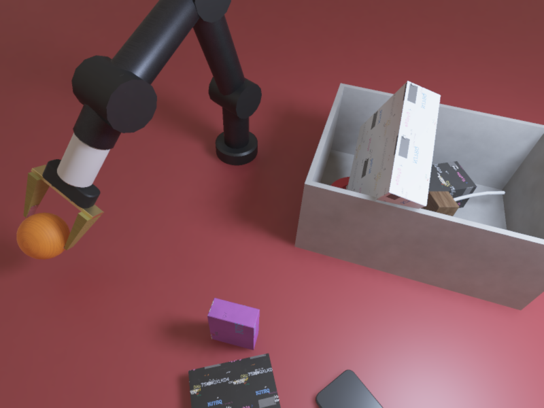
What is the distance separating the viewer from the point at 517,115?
102.9cm

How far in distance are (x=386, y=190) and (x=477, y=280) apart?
0.240 meters

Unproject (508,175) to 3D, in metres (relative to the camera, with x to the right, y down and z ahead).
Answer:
(0.498, -0.059, 0.806)

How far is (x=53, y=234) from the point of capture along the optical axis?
0.577m

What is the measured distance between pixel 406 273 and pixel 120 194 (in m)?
0.572

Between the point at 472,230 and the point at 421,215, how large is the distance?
0.075 m

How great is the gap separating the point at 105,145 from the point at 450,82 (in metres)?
1.002

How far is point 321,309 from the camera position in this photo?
0.638 meters

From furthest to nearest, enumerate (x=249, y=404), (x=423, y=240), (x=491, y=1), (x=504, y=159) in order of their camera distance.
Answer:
(x=491, y=1) > (x=504, y=159) > (x=423, y=240) > (x=249, y=404)

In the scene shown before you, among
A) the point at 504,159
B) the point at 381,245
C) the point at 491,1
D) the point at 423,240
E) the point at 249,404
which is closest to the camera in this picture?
the point at 249,404

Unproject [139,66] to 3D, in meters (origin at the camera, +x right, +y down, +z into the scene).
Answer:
(-0.168, -0.174, 0.488)

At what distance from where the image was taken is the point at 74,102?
38.46 inches

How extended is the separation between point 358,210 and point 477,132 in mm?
350

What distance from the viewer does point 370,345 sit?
603 mm

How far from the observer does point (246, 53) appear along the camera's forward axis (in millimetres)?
1178

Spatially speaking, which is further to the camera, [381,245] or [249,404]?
[381,245]

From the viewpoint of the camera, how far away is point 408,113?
59.0 cm

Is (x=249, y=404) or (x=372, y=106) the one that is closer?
(x=249, y=404)

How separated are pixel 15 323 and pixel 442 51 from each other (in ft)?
4.388

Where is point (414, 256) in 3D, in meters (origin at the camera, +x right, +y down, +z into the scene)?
(0.236, 0.087, 0.636)

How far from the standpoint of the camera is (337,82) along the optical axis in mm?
1094

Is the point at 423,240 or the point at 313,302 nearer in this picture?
the point at 423,240

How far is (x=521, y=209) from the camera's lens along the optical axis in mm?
725
